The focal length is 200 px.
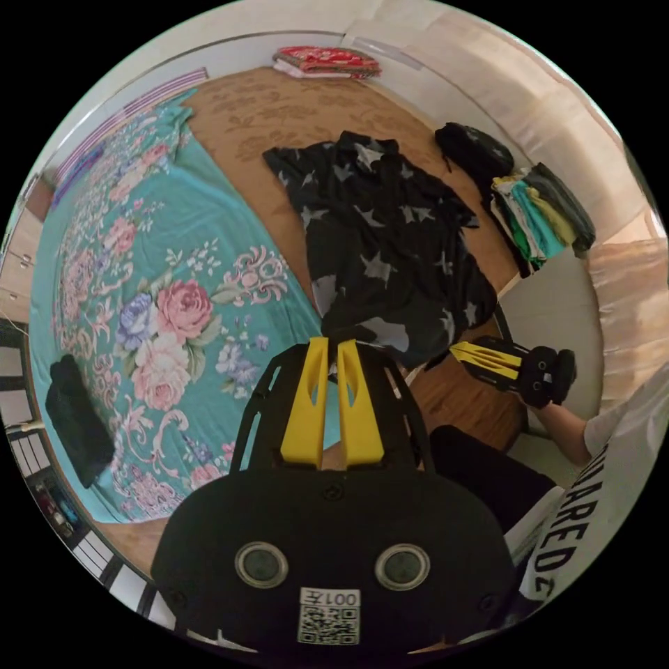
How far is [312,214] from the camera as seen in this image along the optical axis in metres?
0.39

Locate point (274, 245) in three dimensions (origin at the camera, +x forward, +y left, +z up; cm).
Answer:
(37.5, 13.1, 20.2)

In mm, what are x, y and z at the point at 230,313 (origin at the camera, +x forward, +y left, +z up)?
(344, 205, 53)

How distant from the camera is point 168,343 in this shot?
310 mm

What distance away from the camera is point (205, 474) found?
29.0 centimetres

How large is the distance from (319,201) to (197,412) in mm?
527

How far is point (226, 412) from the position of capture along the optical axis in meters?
0.32

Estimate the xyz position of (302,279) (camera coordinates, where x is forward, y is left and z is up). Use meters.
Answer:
(0.381, 0.070, 0.126)

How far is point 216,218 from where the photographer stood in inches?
13.83

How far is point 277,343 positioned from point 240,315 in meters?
0.09

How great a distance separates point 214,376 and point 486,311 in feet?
2.19

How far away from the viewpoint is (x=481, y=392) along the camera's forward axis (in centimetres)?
124.6

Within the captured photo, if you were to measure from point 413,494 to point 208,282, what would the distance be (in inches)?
17.34

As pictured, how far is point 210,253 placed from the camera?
34.4 cm

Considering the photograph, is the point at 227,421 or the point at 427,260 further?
the point at 427,260

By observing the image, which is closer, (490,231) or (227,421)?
(227,421)

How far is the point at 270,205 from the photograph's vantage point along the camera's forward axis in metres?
0.38

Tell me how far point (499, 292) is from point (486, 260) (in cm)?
11.6

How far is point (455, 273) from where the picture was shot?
452 millimetres

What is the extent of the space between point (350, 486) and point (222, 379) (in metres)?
0.36

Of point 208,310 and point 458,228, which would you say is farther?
point 458,228
